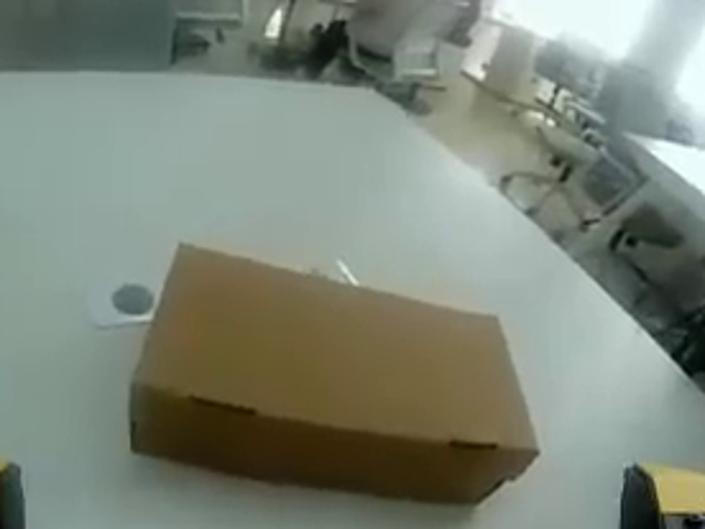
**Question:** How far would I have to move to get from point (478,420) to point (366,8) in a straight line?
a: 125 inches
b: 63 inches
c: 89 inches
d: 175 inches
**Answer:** a

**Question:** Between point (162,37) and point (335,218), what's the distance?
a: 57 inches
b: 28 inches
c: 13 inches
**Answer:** b

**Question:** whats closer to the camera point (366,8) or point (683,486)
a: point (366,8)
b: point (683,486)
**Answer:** b

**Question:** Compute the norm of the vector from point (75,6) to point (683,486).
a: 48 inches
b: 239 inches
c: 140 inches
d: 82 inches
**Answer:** a

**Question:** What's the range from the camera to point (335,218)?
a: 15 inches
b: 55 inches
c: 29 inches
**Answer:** c

